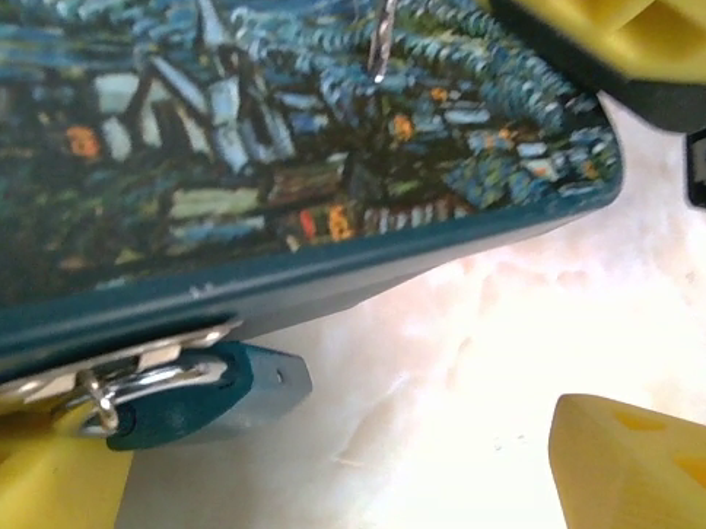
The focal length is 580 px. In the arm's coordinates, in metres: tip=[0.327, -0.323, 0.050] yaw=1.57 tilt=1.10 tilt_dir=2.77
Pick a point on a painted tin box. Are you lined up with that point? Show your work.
Painted tin box: pixel (174, 104)
Where the gripper would land, going straight down: (246, 444)
Error right in the image ≈ -0.045 m
Error up in the image ≈ 0.019 m
Image right, in the arm's axes = (cos(yaw), sin(yaw)) = (cos(1.57), sin(1.57)) = (0.001, 1.000)
Image up, in the arm's axes = (-sin(yaw), cos(yaw)) = (-1.000, 0.001)
Move = error right · image right + error up · image up = -0.045 · (0.001, 1.000) + 0.019 · (-1.000, 0.001) = (-0.019, -0.045) m
New position = tip + move = (0.327, -0.323) + (-0.019, -0.045) = (0.308, -0.368) m
Distance to move = √((-0.019)² + (-0.045)²) = 0.049 m
Lined up (within 0.02 m)? 0.049 ≥ 0.02, so no
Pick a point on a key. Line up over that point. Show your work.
Key: pixel (390, 2)
Where the gripper would land, going straight down: (246, 444)
Error right in the image ≈ -0.023 m (measured parallel to the ground, though from here the point appears right of the landing spot)
Error up in the image ≈ 0.041 m
Image right, in the arm's axes = (cos(yaw), sin(yaw)) = (cos(1.57), sin(1.57)) = (0.001, 1.000)
Image up, in the arm's axes = (-sin(yaw), cos(yaw)) = (-1.000, 0.001)
Move = error right · image right + error up · image up = -0.023 · (0.001, 1.000) + 0.041 · (-1.000, 0.001) = (-0.041, -0.023) m
New position = tip + move = (0.327, -0.323) + (-0.041, -0.023) = (0.286, -0.346) m
Distance to move = √((-0.041)² + (-0.023)²) = 0.047 m
Lined up before the move (within 0.02 m)? 0.047 ≥ 0.02, so no
